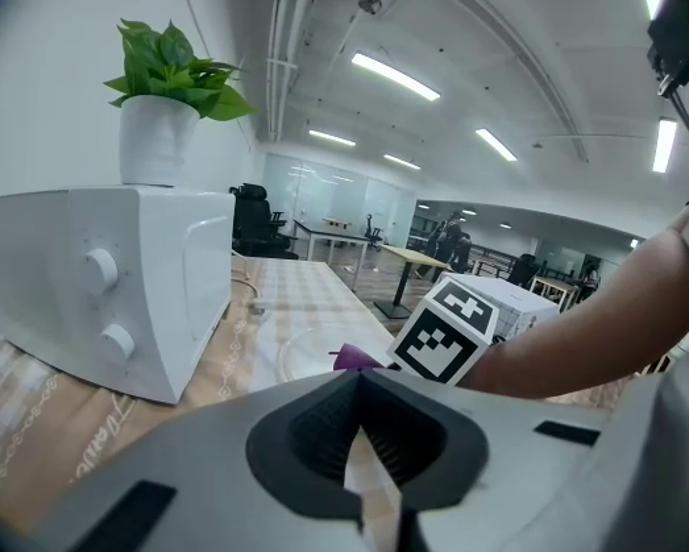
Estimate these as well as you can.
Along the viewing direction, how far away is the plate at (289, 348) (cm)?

36 cm

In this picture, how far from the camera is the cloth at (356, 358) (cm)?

25 cm

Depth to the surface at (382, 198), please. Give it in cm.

558 cm

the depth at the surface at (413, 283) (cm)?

359 cm

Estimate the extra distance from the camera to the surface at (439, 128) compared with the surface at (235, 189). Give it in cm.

65 cm

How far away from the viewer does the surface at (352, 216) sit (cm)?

567 cm

